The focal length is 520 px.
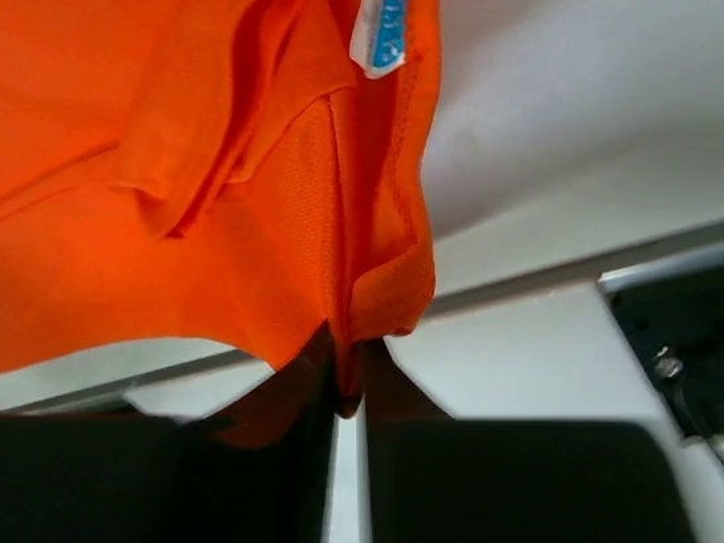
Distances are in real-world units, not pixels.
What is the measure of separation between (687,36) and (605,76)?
0.083 feet

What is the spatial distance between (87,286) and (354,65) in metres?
0.257

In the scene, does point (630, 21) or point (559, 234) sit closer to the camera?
point (630, 21)

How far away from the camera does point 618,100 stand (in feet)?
0.574

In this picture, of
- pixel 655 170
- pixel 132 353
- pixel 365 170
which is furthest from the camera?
pixel 132 353

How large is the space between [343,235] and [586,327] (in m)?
0.150

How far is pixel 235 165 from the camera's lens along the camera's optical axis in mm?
210

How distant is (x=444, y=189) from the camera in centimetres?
22.2

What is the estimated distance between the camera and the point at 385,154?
15.3 cm

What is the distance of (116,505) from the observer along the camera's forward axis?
0.044 meters

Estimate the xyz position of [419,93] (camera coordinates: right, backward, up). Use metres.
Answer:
(0.017, -0.155, 0.053)

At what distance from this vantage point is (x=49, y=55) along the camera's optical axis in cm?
21.8

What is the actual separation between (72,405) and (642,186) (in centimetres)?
55.9

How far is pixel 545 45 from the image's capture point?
0.170 metres

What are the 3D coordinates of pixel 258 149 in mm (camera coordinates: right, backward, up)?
(-39, -196, 46)

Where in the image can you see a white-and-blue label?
(379, 31)

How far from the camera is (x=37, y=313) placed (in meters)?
0.378

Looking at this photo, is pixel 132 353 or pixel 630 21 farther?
pixel 132 353
